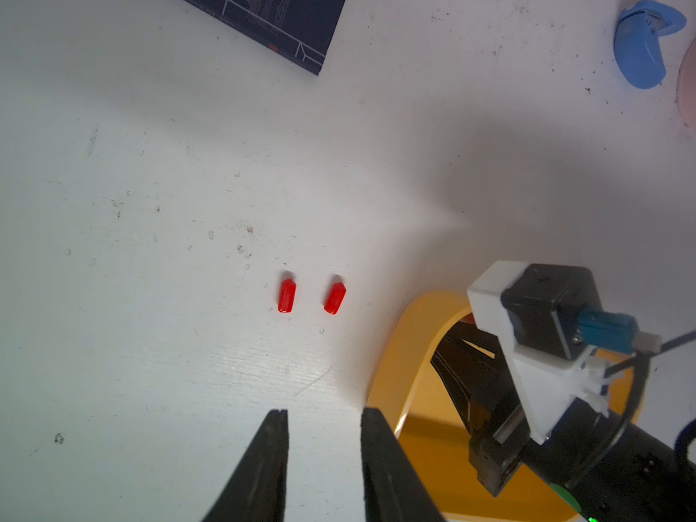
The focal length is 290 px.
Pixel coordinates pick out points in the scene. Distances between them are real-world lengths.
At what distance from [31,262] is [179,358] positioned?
10.8 cm

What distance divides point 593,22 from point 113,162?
40.9 centimetres

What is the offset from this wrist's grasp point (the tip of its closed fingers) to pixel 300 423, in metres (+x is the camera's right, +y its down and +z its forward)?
(-0.036, 0.083, 0.158)

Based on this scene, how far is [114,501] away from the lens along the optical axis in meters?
0.21

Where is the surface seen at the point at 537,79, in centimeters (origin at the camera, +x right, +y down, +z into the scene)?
(16.5, -15.0, 26.8)

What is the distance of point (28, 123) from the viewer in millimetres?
159

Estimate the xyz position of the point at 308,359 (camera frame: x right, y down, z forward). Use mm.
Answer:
(-35, 77, 245)

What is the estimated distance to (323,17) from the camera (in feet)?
0.63

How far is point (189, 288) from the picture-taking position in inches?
8.07

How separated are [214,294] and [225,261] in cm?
2.5

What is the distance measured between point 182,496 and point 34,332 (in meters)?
0.16

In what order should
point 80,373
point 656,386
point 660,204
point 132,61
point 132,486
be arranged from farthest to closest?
point 656,386
point 660,204
point 132,486
point 80,373
point 132,61

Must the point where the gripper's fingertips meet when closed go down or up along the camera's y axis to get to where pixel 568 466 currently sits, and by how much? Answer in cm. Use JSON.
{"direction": "down", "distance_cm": 5.6}

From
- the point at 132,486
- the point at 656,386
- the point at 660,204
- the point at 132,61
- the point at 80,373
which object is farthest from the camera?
the point at 656,386

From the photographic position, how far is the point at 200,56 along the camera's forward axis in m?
0.18

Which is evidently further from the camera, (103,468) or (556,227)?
(556,227)

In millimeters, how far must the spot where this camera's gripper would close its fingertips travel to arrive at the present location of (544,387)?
118

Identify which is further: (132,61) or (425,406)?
(425,406)

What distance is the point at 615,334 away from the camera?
126 mm

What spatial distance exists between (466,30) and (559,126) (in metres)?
0.12

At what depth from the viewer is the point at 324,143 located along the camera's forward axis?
21.7 cm

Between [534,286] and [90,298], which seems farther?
[90,298]

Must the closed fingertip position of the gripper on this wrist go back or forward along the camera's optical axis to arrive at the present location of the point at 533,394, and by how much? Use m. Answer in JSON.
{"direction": "forward", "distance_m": 0.059}

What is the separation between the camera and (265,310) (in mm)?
226

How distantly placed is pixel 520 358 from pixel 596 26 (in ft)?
1.01

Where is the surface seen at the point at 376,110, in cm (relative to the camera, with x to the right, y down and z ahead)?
(2.1, -10.9, 22.6)

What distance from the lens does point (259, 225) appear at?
0.21 metres
